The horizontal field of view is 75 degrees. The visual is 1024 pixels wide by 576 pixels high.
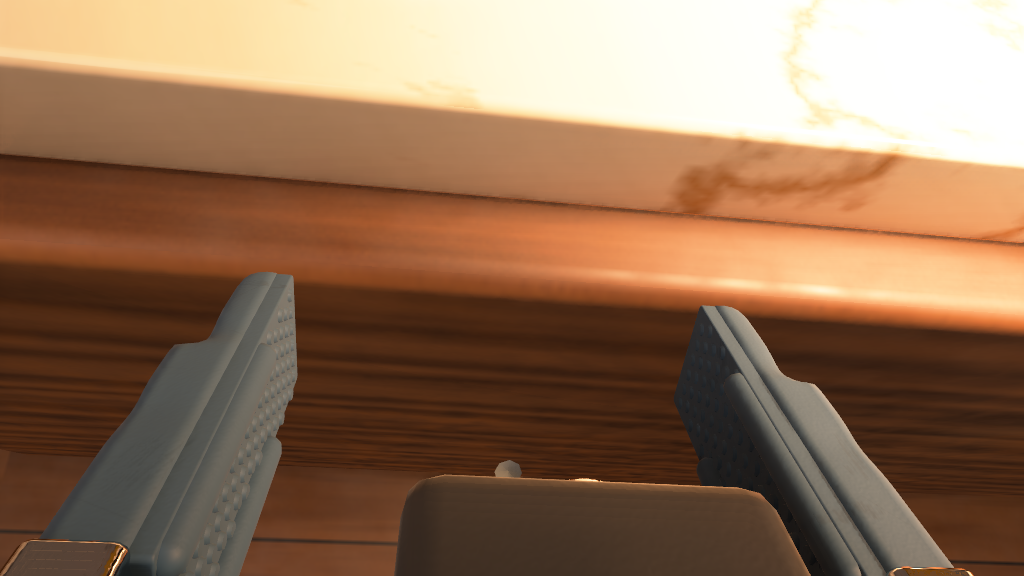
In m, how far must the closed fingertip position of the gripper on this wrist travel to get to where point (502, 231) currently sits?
0.063

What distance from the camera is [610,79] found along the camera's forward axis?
0.177m

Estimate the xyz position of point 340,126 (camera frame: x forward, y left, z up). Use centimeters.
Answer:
(17.9, 4.6, 4.3)

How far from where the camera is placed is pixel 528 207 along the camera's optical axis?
0.217m

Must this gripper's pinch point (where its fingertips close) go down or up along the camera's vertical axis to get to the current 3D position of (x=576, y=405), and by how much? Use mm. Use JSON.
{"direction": "down", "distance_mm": 53}

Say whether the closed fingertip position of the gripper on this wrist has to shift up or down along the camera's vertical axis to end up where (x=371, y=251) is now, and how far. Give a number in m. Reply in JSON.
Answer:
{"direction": "up", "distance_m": 0.024}

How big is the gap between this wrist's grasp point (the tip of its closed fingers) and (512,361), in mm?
132

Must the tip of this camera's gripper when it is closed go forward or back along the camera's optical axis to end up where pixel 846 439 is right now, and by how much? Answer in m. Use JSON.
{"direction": "back", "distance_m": 0.041}

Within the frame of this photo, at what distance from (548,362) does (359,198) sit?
0.117 metres

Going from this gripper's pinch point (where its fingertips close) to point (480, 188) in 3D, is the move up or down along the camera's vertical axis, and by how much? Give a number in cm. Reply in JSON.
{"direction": "up", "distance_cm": 4.3}

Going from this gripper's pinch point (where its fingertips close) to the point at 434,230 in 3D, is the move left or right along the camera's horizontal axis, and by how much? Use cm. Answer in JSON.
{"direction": "left", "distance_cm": 2.1}

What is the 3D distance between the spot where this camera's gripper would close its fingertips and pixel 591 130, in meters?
0.062

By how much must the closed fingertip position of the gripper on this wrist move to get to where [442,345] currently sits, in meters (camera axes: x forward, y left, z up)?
(0.110, 0.024, -0.010)

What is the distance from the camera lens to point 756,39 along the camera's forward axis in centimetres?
18.8

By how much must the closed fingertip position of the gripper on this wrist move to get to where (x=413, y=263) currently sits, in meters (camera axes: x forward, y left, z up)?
(0.049, 0.027, 0.020)

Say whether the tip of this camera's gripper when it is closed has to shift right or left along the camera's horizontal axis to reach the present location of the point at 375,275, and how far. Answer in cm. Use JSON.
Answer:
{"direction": "left", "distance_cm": 3.8}

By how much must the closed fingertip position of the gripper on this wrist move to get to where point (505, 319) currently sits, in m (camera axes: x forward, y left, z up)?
(0.076, -0.001, 0.001)

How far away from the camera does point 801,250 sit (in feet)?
0.735

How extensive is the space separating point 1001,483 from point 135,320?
0.822 meters

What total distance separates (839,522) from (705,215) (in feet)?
0.456
